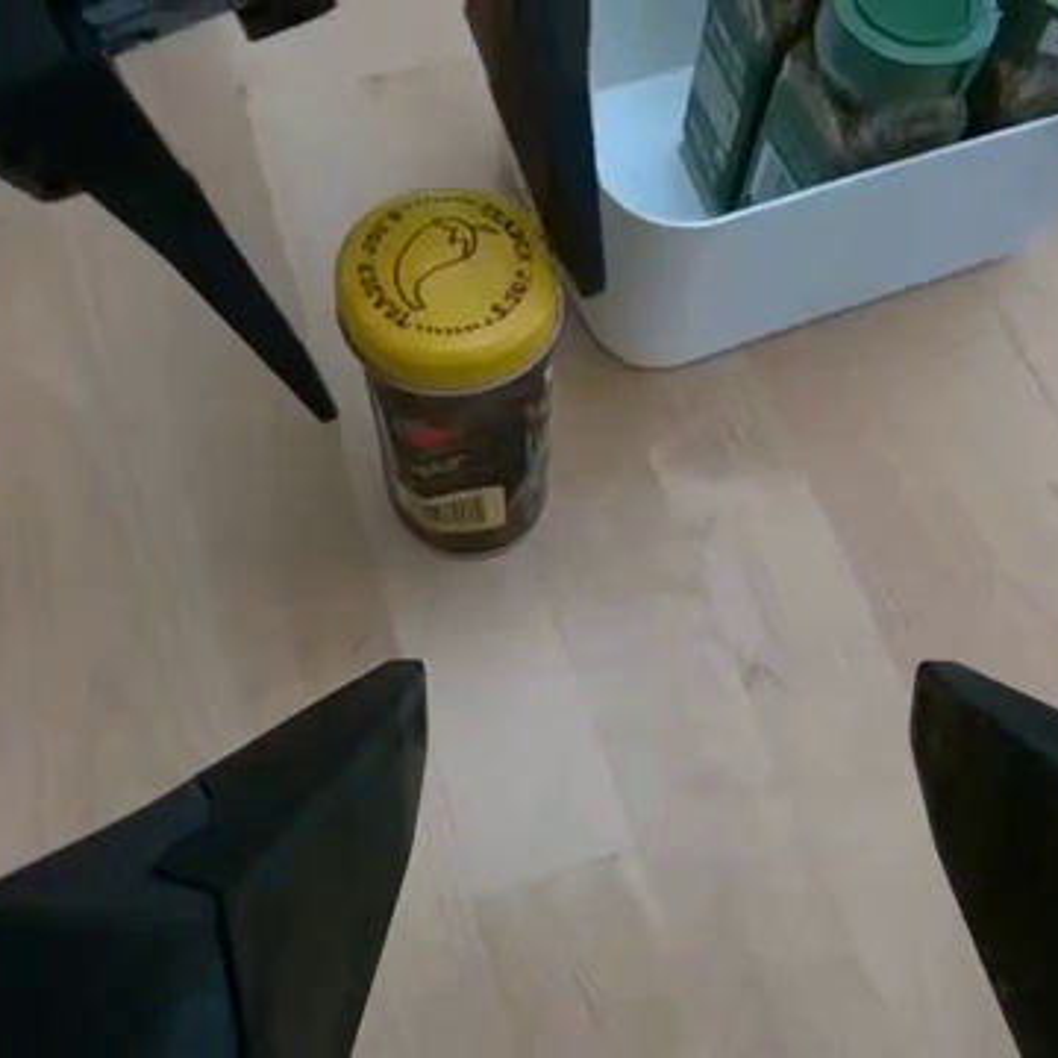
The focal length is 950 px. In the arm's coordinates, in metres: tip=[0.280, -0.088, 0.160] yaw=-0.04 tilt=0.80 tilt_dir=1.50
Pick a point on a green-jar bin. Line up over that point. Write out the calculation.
Green-jar bin: pixel (871, 248)
Where the gripper would land: (604, 861)
Error right in the image ≈ 0.083 m
Error up in the image ≈ 0.177 m
Image right, in the arm's axes = (cos(yaw), sin(yaw)) = (cos(-0.04), sin(-0.04)) = (0.999, -0.040)
Image up, in the arm's axes = (-sin(yaw), cos(yaw)) = (0.040, 0.999)
Move = error right × image right + error up × image up = 0.083 × (0.999, -0.040) + 0.177 × (0.040, 0.999) = (0.090, 0.174) m
New position = tip + move = (0.280, -0.088) + (0.090, 0.174) = (0.370, 0.086) m
Length of the move = √(0.090² + 0.174²) = 0.196 m
Lined up to begin with (within 0.02 m)? 0.196 ≥ 0.02, so no
